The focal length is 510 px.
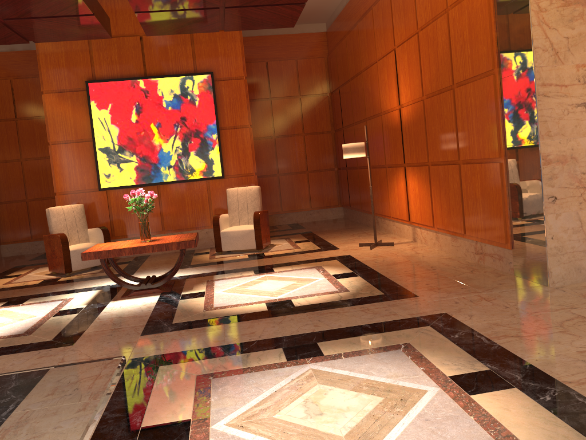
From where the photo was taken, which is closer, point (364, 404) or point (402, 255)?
point (364, 404)

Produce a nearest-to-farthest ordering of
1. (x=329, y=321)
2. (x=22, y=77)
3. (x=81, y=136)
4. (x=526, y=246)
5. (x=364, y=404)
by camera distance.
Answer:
1. (x=364, y=404)
2. (x=329, y=321)
3. (x=526, y=246)
4. (x=81, y=136)
5. (x=22, y=77)

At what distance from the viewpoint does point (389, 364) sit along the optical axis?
2.93m

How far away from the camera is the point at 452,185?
18.4 feet

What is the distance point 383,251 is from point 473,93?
2.39 metres

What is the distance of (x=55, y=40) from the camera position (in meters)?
7.11

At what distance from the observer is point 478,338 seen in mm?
3204

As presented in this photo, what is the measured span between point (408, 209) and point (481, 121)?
242 cm

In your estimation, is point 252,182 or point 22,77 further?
point 22,77

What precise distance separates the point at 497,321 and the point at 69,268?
18.9 ft

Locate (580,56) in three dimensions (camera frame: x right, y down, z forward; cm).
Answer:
(234, -116, 412)

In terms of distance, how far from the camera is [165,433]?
7.84 feet

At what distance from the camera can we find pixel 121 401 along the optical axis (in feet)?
9.16

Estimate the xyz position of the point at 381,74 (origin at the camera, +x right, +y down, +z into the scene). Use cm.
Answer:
(132, -185, 751)

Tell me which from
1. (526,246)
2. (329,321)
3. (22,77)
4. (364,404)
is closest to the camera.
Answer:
(364,404)

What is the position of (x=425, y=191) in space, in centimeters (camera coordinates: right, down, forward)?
(167, -11, 638)

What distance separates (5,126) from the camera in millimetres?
9920

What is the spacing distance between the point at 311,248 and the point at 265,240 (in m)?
0.77

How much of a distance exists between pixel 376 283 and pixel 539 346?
201 cm

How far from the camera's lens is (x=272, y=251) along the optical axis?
741 centimetres

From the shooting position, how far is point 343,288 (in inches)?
190

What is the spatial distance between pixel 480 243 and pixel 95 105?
6087 millimetres

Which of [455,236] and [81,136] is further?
[81,136]
